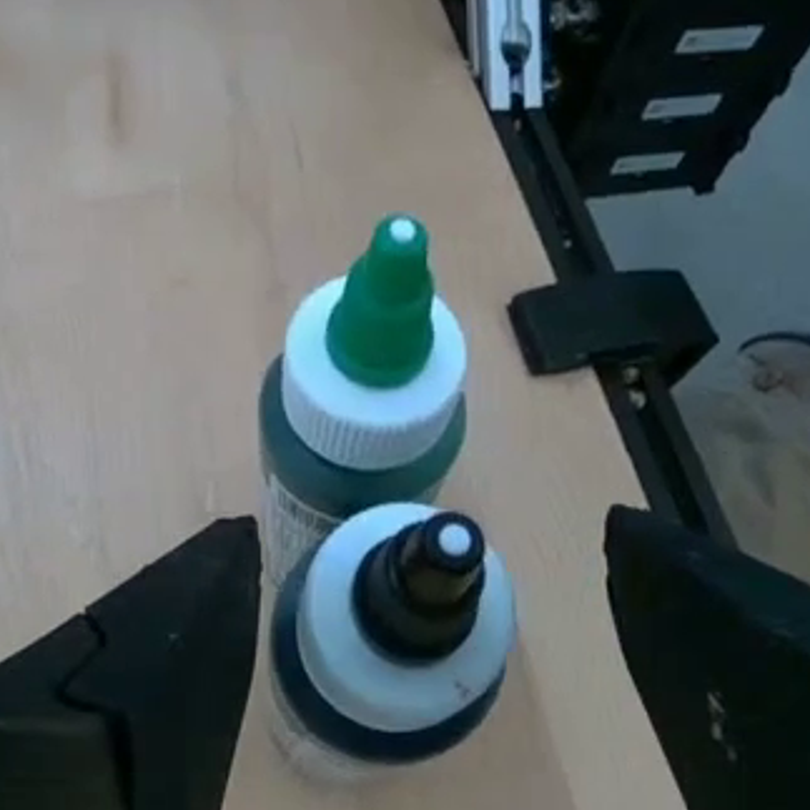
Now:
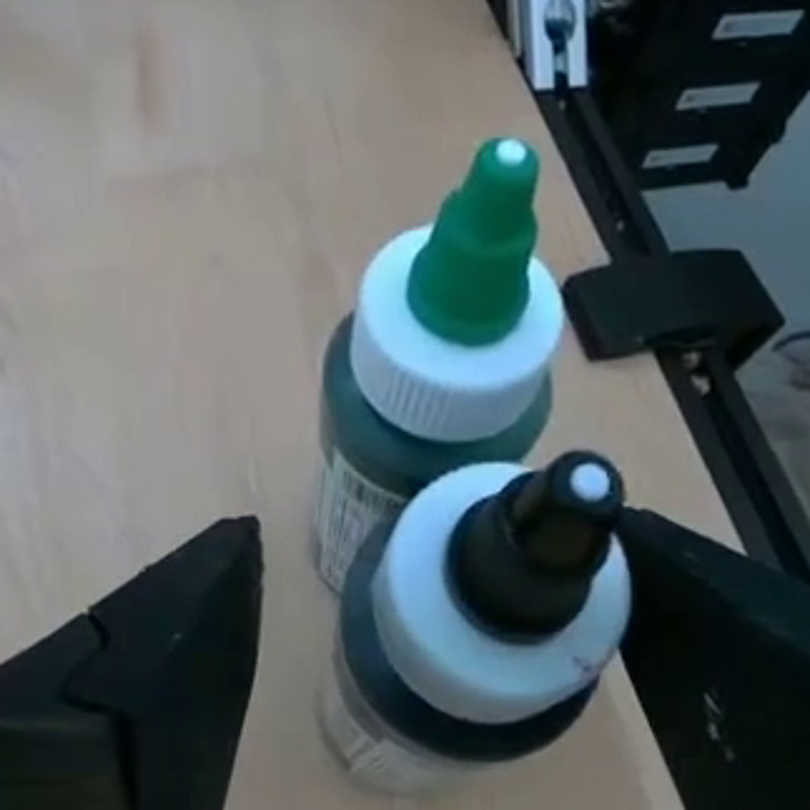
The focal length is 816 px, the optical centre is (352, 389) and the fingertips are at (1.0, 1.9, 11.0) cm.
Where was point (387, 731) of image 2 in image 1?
[306, 736]
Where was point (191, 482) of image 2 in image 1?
[153, 491]
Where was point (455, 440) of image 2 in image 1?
[372, 468]
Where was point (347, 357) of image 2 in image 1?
[278, 394]
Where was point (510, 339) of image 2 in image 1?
[418, 382]
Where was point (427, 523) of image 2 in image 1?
[335, 552]
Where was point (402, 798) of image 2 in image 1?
[339, 789]
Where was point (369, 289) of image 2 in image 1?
[293, 338]
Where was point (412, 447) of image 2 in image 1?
[336, 473]
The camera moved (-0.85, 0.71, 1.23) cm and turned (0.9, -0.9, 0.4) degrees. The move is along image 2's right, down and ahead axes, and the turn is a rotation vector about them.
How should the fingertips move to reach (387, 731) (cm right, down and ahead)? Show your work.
Same point in image 1: (306, 736)
Lens distortion: small
Without the rotation = (306, 736) rotated by (-0.9, 0.9, -0.4) degrees = (321, 751)
Shift in x = 321 − 387 = -66 px
Pixels from centre = 321 − 352 = -31 px
Depth = (focal length × move right − pixels from centre × move ahead) / shift = (816 × (-0.85) − (-31) × 1.23) / (-66) = (-693.6 − (-38.13)) / (-66) = -655.47 / (-66) = 9.9 cm
Right of the camera = (x − centre x) × depth / focal length = (387 − 352) × 9.9 / 816 = 0.4 cm
Down from the camera = (y − centre y) × depth / focal length = (731 − 389) × 9.9 / 816 = 4.1 cm
From the fingertips = (right, down, depth) − fingertips = (0.4, 4.1, 9.9) − (1.0, 1.9, 11.0) = (-0.6, 2.2, -1.1) cm
If I closed now, would that point be between the fingertips? maybe
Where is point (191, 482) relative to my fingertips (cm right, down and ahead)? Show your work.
Same point in image 1: (153, 491)
Lens distortion: small
Without the rotation = (153, 491) rotated by (-0.9, 0.9, -0.4) degrees = (167, 505)
Shift in x = 167 − 191 = -24 px
Pixels from centre = 167 − 352 = -185 px
Depth = (focal length × move right − pixels from centre × move ahead) / shift = (816 × (-0.85) − (-185) × 1.23) / (-24) = (-693.6 − (-227.55)) / (-24) = -466.05 / (-24) = 19.4 cm
Right of the camera = (x − centre x) × depth / focal length = (191 − 352) × 19.4 / 816 = -3.8 cm
Down from the camera = (y − centre y) × depth / focal length = (482 − 389) × 19.4 / 816 = 2.2 cm
From the fingertips = (right, down, depth) − fingertips = (-3.8, 2.2, 19.4) − (1.0, 1.9, 11.0) = (-4.8, 0.3, 8.4) cm
If I closed now, would that point be between the fingertips? no
